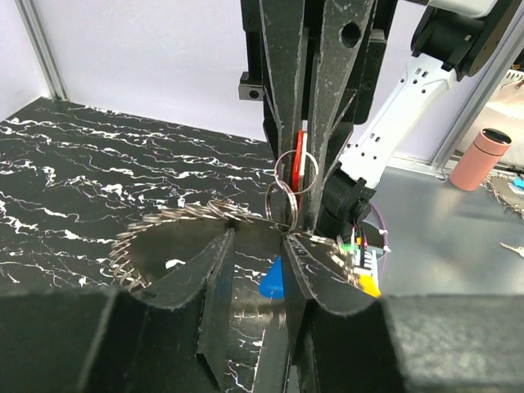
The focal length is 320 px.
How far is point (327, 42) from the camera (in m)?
0.127
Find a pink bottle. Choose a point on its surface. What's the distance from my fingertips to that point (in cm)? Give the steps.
Where the fingertips would meet: pixel (259, 240), depth: about 14.9 cm
Pink bottle: pixel (490, 145), depth: about 65.5 cm
Forward = object depth - fingertip depth = 65.5 - 14.9 = 50.6 cm
Right of the fingertips: about 47.3 cm
Down from the fingertips: about -13.2 cm
Total distance = sqrt(forward^2 + right^2 + down^2) = sqrt(50.6^2 + 47.3^2 + (-13.2)^2) = 70.5 cm
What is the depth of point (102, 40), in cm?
74.8
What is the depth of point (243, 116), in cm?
80.8
